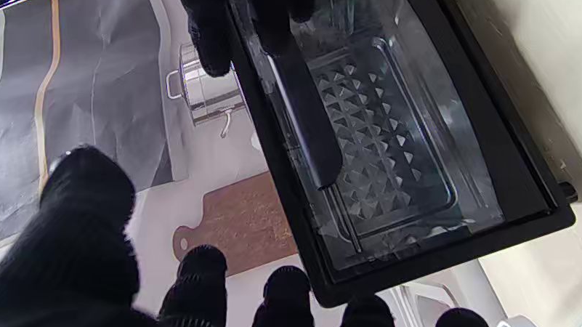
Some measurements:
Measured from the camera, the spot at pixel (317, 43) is 12 in away.
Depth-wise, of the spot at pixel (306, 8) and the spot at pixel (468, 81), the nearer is the spot at pixel (306, 8).
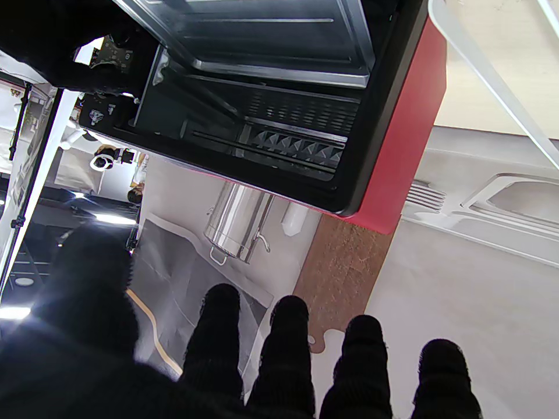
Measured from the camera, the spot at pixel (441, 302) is 18 in away.
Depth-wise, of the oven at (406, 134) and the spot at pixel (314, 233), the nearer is the oven at (406, 134).
